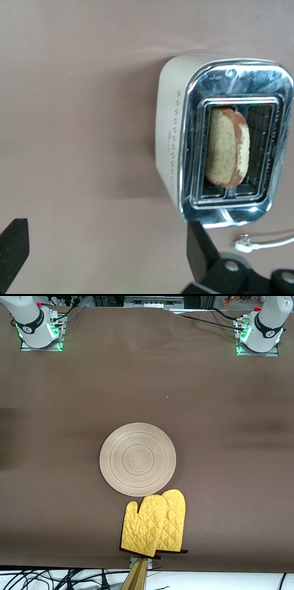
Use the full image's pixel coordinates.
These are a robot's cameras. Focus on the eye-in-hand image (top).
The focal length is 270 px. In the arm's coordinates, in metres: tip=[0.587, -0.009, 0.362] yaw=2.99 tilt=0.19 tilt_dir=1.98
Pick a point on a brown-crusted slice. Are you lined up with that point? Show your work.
Brown-crusted slice: at (225, 147)
Going straight down, the gripper lands at: (100, 107)
Error right in the picture ≈ 0.159 m
Error up in the picture ≈ -0.020 m
Picture right, in the arm's axes = (cos(yaw), sin(yaw)) = (cos(2.99), sin(2.99)) = (-0.989, 0.151)
Picture up, in the arm's axes = (-sin(yaw), cos(yaw)) = (-0.151, -0.989)
Move = error right × picture right + error up × picture up = 0.159 × (-0.989, 0.151) + (-0.020) × (-0.151, -0.989) = (-0.154, 0.044) m
New position = tip + move = (0.587, -0.009) + (-0.154, 0.044) = (0.433, 0.035) m
Length of the move = √((-0.154)² + 0.044²) = 0.160 m
Lined up (within 0.02 m)? 0.160 ≥ 0.02, so no
